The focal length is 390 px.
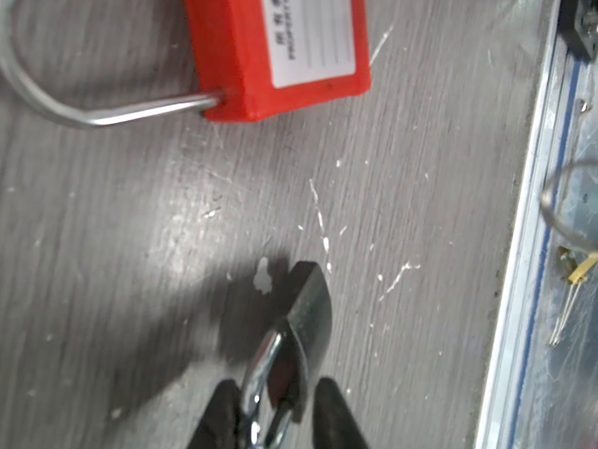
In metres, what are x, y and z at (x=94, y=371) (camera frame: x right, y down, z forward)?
(-0.047, 0.031, 0.089)

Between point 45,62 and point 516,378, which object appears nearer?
point 45,62

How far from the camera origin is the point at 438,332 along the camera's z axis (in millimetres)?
211

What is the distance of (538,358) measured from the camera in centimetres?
32.6

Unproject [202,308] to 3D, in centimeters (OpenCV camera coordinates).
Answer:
(-2.7, 2.1, 10.6)

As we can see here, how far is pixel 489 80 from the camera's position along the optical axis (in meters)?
0.208

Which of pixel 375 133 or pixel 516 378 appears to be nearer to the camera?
pixel 375 133

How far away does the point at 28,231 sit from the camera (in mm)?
74

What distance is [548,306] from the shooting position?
1.060ft

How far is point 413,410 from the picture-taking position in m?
0.203

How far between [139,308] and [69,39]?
0.193 feet

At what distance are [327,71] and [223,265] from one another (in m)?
0.057

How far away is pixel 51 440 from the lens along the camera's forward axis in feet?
0.280

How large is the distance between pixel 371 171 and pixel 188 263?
79 millimetres

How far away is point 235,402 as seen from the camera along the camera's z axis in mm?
90

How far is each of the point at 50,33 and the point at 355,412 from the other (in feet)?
0.529

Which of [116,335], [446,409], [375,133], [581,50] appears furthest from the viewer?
[581,50]

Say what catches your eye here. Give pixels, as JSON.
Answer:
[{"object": "shackle", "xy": [266, 409]}]
